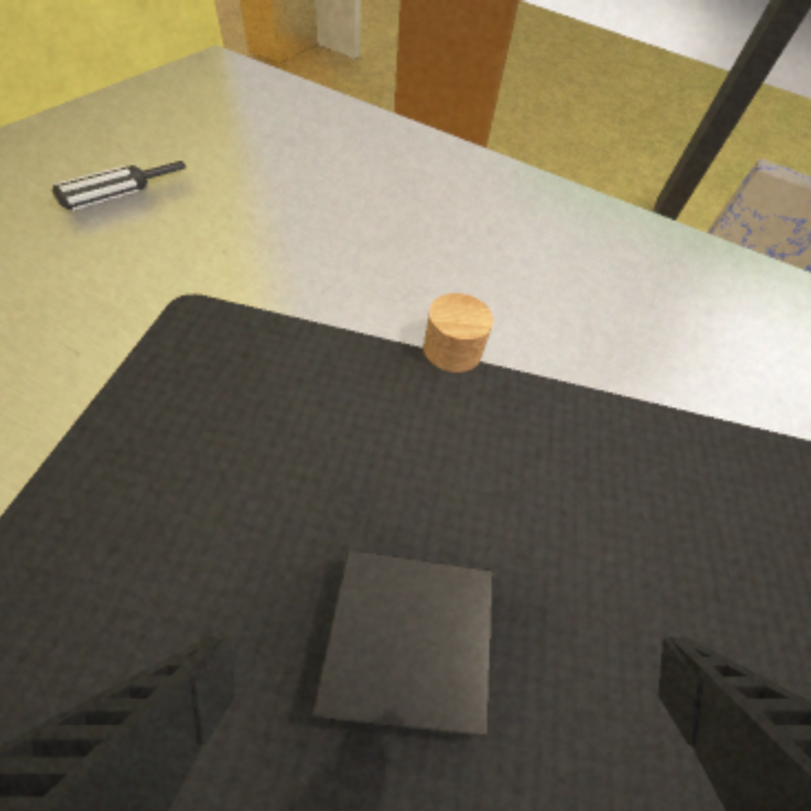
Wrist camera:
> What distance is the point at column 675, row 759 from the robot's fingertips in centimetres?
17.7 centimeters from the fingertips.
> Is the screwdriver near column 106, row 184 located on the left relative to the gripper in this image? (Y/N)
Y.
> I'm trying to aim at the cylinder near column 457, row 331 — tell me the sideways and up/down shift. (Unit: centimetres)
0.8 centimeters to the right and 8.9 centimeters up should do it.
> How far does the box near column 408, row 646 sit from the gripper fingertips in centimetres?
Distance is 10.0 centimeters.
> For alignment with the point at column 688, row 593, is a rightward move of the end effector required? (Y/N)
Y.
